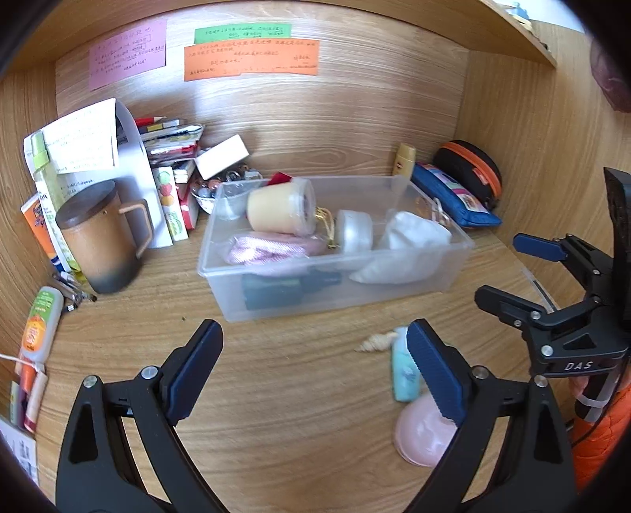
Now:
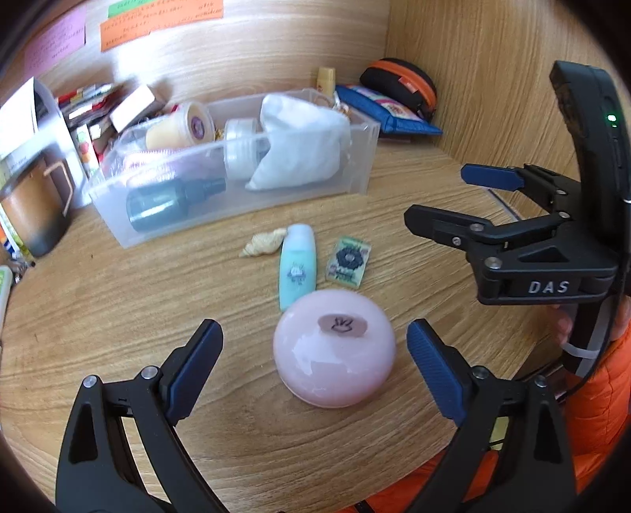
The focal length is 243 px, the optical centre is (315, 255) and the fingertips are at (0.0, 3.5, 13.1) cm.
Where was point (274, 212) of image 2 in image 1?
[378, 307]
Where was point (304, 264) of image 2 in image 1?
[413, 365]
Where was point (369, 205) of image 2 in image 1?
[449, 304]
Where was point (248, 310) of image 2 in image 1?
[368, 398]
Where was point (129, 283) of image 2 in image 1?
[242, 362]
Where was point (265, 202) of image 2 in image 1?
[370, 297]
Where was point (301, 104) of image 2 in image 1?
[425, 223]
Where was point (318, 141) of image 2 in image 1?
[429, 257]
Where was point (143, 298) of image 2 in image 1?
[263, 381]
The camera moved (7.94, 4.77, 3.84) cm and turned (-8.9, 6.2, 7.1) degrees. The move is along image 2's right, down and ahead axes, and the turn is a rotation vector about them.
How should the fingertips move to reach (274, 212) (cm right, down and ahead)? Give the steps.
In image 1: (378, 307)
Lens distortion: small
Corrected for the turn = (378, 307) rotated by (8.9, -6.2, -7.1) degrees = (353, 262)
Disparity in x = 353 - 274 = 79 px
Pixels from centre = 353 - 315 = 38 px
Depth = (focal length × move right - pixels from centre × move ahead) / disparity = (243 × 7.94 - 38 × 3.84) / 79 = (1929.42 - 145.92) / 79 = 1783.5 / 79 = 22.6 cm
Right of the camera ≈ -3.9 cm
Down from the camera ≈ -4.1 cm
From the fingertips = (right, down, depth) - fingertips = (-3.9, -4.1, 22.6) - (0.0, 3.5, 13.1) = (-3.9, -7.6, 9.5) cm
Between the fingers? no
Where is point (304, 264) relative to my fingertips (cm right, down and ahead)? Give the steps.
In image 1: (413, 365)
Lens distortion: too large to triangulate
Estimated depth ≈ 16.0 cm
Right of the camera = (x - centre x) × depth / focal length = (304 - 315) × 16.0 / 243 = -0.7 cm
Down from the camera = (y - centre y) × depth / focal length = (264 - 255) × 16.0 / 243 = 0.6 cm
From the fingertips = (right, down, depth) - fingertips = (-0.7, 0.6, 16.0) - (0.0, 3.5, 13.1) = (-0.7, -2.9, 2.9) cm
Between the fingers? no
